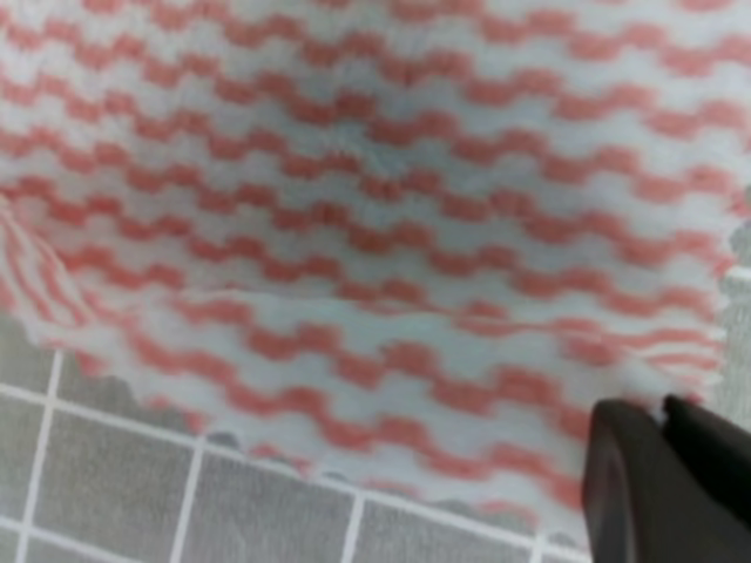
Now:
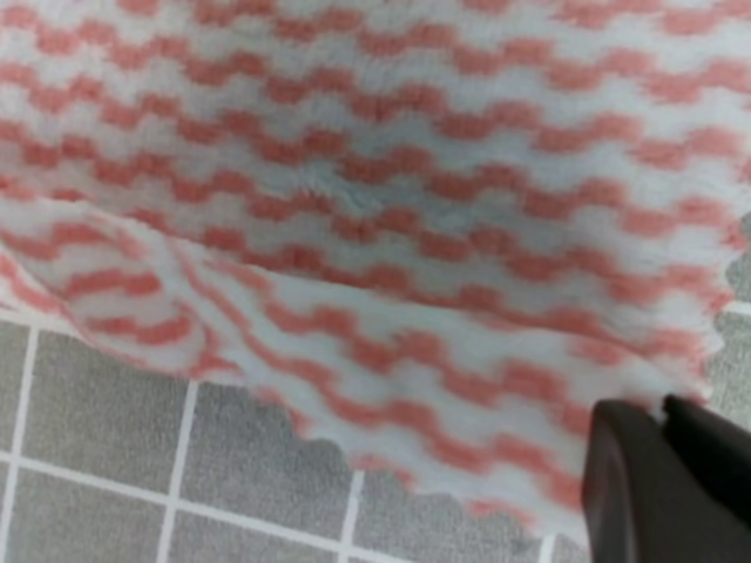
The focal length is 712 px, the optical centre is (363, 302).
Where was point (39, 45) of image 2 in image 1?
[84, 4]
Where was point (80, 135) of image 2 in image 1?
[121, 91]
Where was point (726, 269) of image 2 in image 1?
[731, 235]
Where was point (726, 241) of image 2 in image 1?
[732, 208]
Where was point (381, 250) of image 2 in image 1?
[406, 209]
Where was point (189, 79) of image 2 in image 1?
[228, 40]
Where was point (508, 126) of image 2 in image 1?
[531, 93]
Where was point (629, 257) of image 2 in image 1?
[640, 221]
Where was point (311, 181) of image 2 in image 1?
[341, 141]
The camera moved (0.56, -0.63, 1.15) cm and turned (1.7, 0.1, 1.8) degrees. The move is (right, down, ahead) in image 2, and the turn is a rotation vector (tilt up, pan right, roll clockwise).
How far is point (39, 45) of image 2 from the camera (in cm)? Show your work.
Same point in image 1: (84, 4)
Lens distortion: small
Corrected for the turn = (84, 4) rotated by (-1.7, -0.1, -1.8) degrees = (77, 37)
Disparity in x = 77 - 39 = 38 px
Pixels from centre = 77 - 363 = -286 px
Depth = (focal length * move right - pixels from centre * move ahead) / disparity = (712 * 0.56 - (-286) * 1.15) / 38 = (398.72 - (-328.9)) / 38 = 727.62 / 38 = 19.1 cm
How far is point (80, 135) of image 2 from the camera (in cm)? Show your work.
Same point in image 1: (121, 91)
Lens distortion: small
Corrected for the turn = (121, 91) rotated by (-1.7, -0.1, -1.8) degrees = (115, 121)
Disparity in x = 115 - 80 = 35 px
Pixels from centre = 115 - 363 = -248 px
Depth = (focal length * move right - pixels from centre * move ahead) / disparity = (712 * 0.56 - (-248) * 1.15) / 35 = (398.72 - (-285.2)) / 35 = 683.92 / 35 = 19.5 cm
